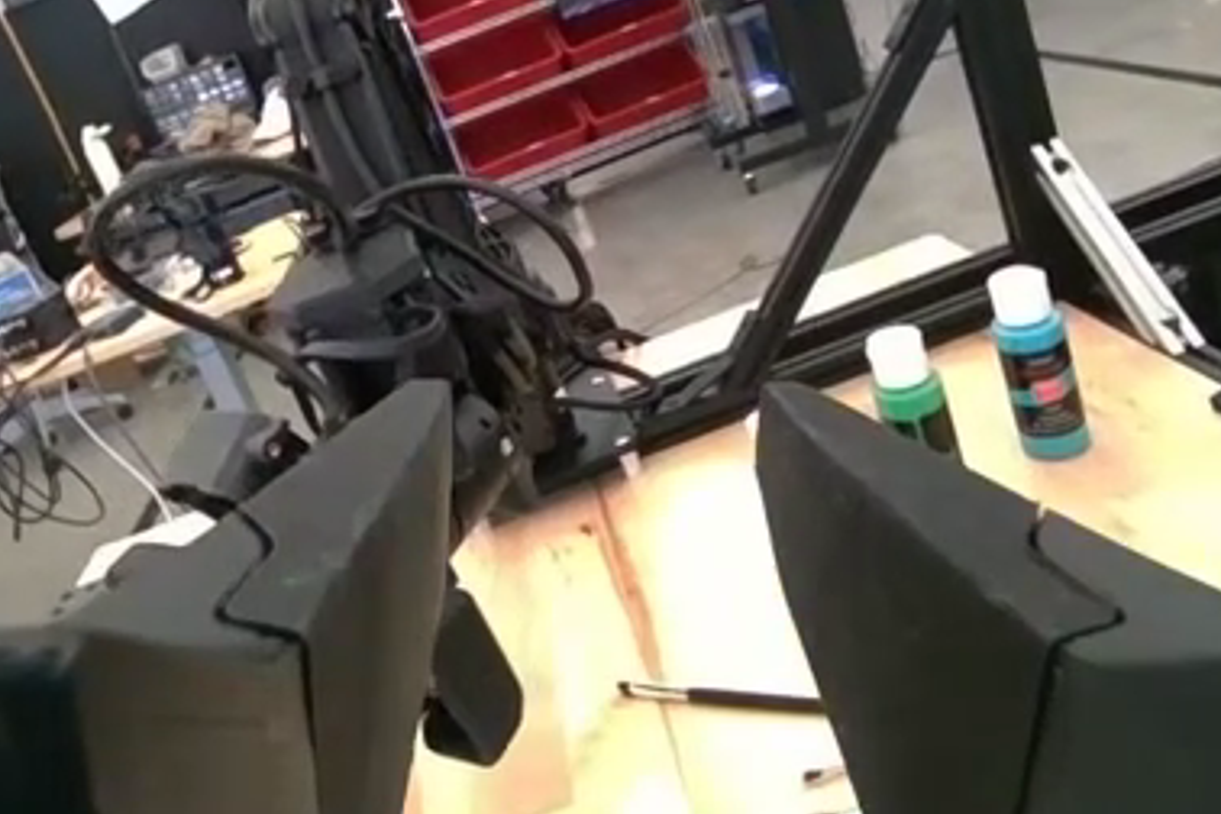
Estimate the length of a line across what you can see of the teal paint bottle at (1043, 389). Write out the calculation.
Real size ≈ 10.2 cm
Edges: (1014, 270), (1061, 458)
Size in the image = √((1061 − 1014)² + (458 − 270)²) = 194 px
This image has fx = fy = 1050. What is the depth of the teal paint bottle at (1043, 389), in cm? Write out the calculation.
Depth = focal length × real size ÷ size in the image = 1050 × 10.2 ÷ 194 = 55.2 cm
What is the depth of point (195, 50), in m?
4.605
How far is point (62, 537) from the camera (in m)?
3.198
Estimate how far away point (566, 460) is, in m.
0.691
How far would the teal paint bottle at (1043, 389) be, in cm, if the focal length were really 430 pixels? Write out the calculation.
Depth = focal length × real size ÷ size in the image = 430 × 10.2 ÷ 194 = 22.6 cm
